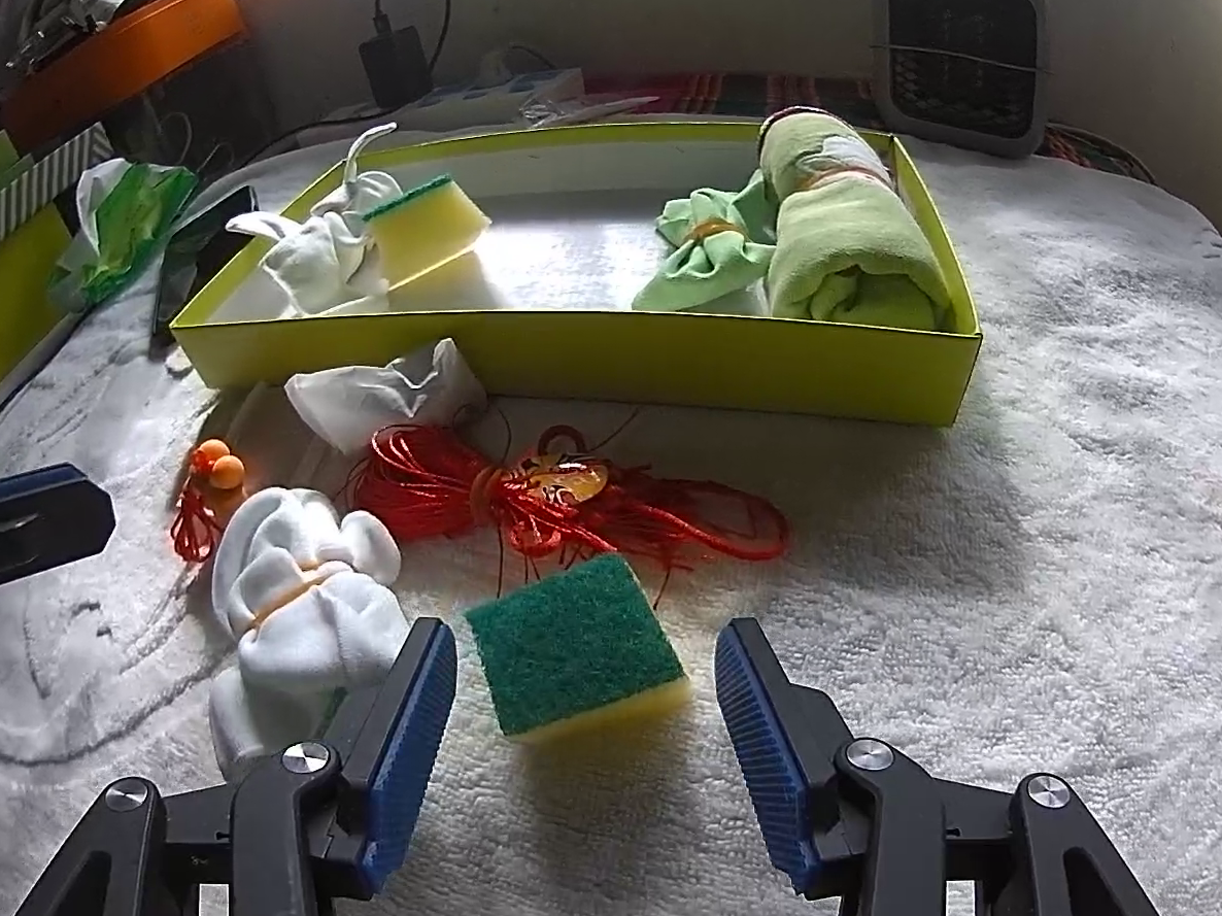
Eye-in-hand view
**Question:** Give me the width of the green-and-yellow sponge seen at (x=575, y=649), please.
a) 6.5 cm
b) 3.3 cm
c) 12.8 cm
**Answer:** b) 3.3 cm

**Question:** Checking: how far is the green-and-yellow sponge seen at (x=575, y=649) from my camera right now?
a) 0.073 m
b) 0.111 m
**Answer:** b) 0.111 m

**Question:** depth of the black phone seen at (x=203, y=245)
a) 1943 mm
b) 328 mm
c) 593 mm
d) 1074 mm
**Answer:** b) 328 mm

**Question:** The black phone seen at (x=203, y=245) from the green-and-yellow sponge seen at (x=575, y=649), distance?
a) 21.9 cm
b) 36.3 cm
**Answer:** b) 36.3 cm

